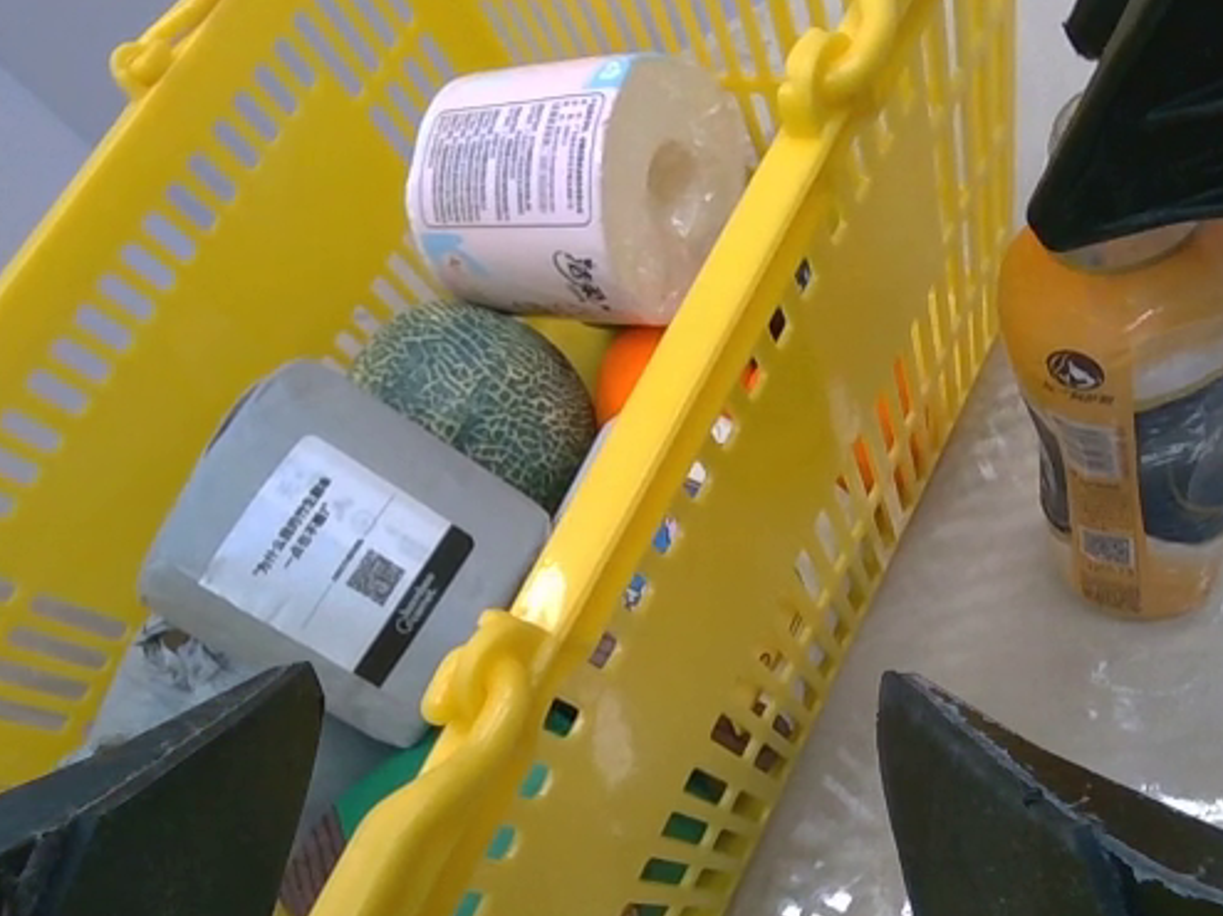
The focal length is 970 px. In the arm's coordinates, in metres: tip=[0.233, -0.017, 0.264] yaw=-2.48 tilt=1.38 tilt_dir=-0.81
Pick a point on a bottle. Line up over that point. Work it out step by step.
Bottle: pixel (1135, 335)
Spot straight below the gripper: (927, 912)
Error right in the picture ≈ 0.097 m
Error up in the picture ≈ 0.095 m
Picture right, in the arm's axes = (cos(yaw), sin(yaw)) = (cos(-2.48), sin(-2.48)) = (-0.789, -0.614)
Picture up, in the arm's axes = (-sin(yaw), cos(yaw)) = (0.614, -0.789)
Move = error right * picture right + error up * picture up = 0.097 * (-0.789, -0.614) + 0.095 * (0.614, -0.789) = (-0.018, -0.135) m
Target = tip + move = (0.233, -0.017) + (-0.018, -0.135) = (0.215, -0.152) m
Distance to move = sqrt((-0.018)^2 + (-0.135)^2) = 0.136 m
Lined up already (within 0.02 m)? 0.136 >= 0.02, so no
